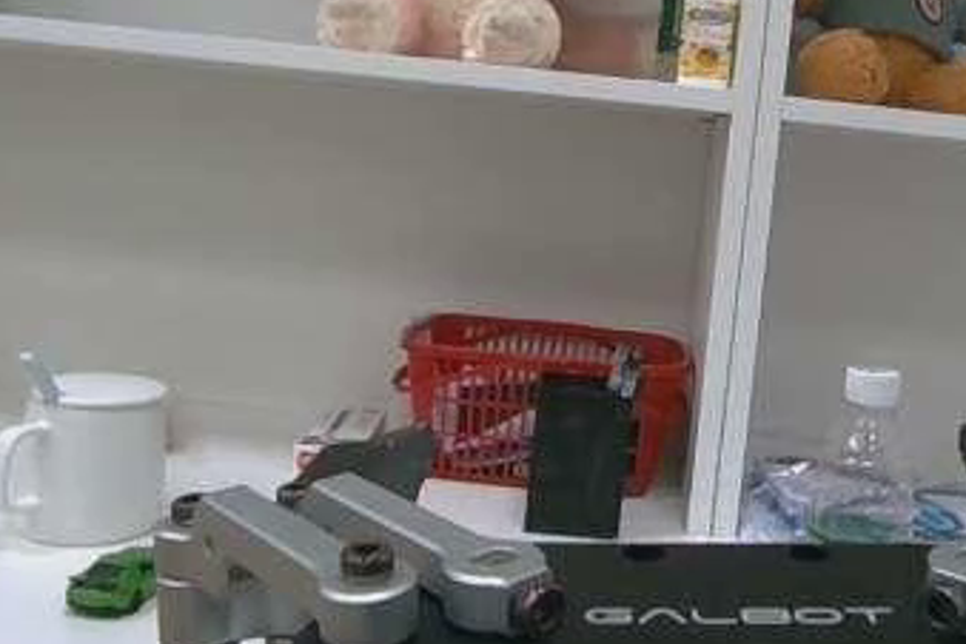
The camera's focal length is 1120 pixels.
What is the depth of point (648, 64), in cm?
101.1
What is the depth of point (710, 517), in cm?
85.7
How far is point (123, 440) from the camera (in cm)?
72.0
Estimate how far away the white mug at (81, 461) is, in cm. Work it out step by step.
Physical span ~ 10.8 cm
Opposite edges: (81, 374), (81, 542)
Apparent span = 542 - 374 = 168 px
Distance = focal length * physical span / apparent span = 1120 * 10.8 / 168 = 72.0 cm
